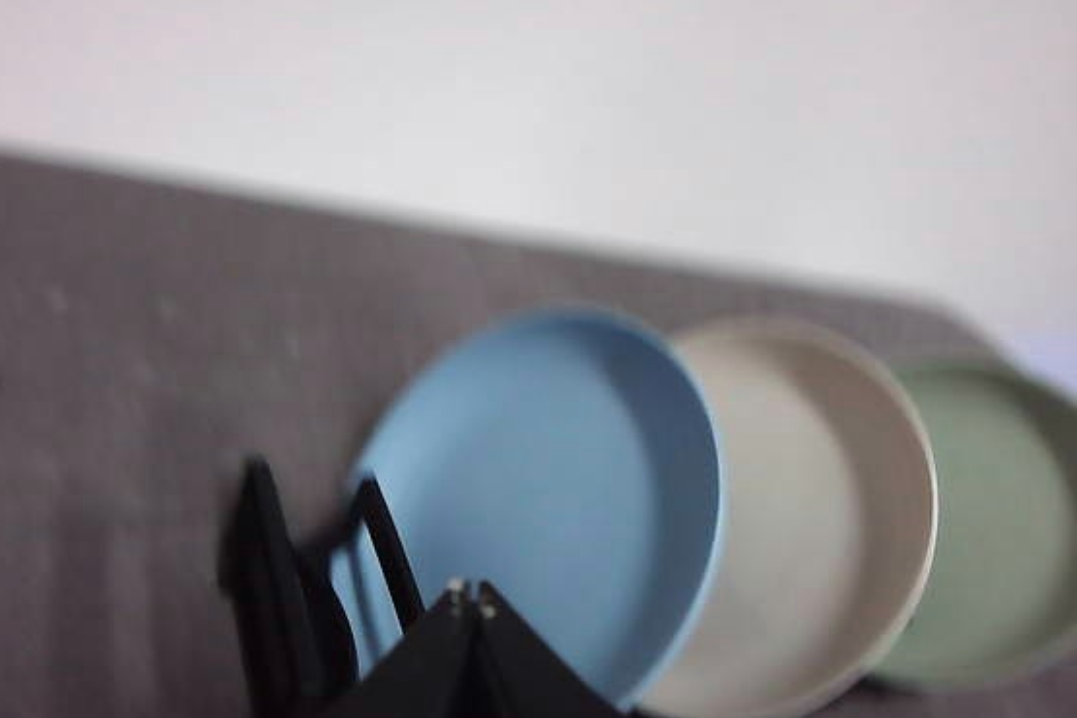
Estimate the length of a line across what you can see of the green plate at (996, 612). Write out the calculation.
Actual size ~ 18.2 cm
Edges: (973, 686), (1000, 367)
Apparent size = sqrt((1000 - 973)**2 + (686 - 367)**2) = 320 px
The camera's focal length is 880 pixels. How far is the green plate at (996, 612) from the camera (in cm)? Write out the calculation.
Distance = focal length * actual size / apparent size = 880 * 18.2 / 320 = 50.0 cm
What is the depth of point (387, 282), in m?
0.682
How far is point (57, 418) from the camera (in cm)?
46.0
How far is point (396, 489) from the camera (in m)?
0.426
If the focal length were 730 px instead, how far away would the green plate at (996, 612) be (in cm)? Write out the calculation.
Distance = focal length * actual size / apparent size = 730 * 18.2 / 320 = 41.5 cm
